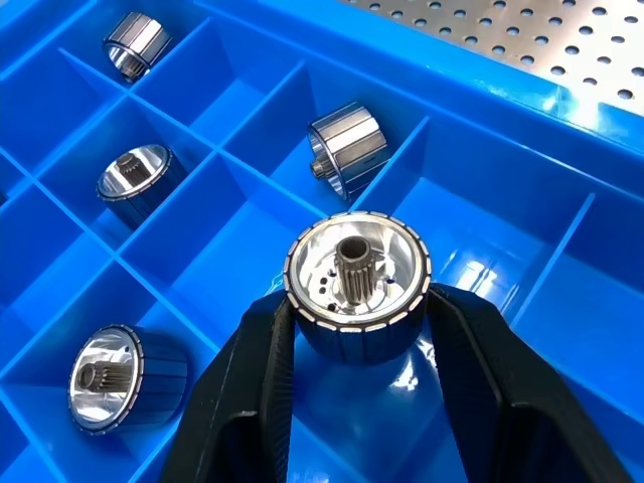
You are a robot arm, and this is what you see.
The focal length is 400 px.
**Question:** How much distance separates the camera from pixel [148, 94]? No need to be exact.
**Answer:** 17 cm

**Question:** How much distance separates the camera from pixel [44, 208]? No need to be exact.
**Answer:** 16 cm

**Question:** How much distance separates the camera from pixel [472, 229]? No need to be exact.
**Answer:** 15 cm

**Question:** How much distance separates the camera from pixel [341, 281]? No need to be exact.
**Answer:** 10 cm

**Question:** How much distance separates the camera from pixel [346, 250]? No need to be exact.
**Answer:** 10 cm

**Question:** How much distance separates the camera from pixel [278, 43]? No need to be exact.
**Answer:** 15 cm

